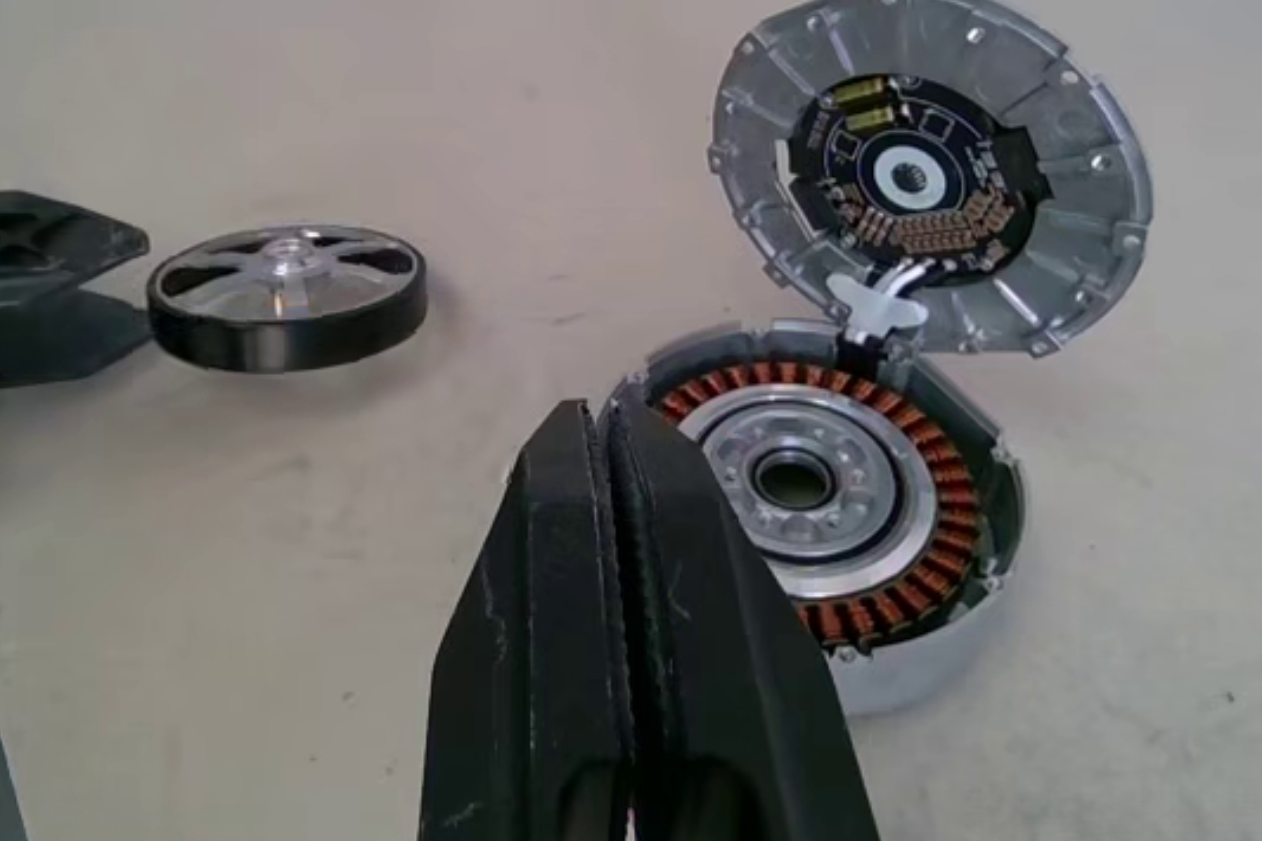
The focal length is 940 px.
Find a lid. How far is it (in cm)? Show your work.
Position in the image: (929, 174)
Edges: (716, 113), (1148, 218)
Size in the image = √((1148 - 716)² + (218 - 113)²) = 445 px
True size ≈ 8.8 cm
Distance = focal length × true size / size in the image = 940 × 8.8 / 445 = 18.6 cm
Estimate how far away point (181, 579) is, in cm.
22.5
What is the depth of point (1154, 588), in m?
0.197
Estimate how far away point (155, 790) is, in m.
0.185
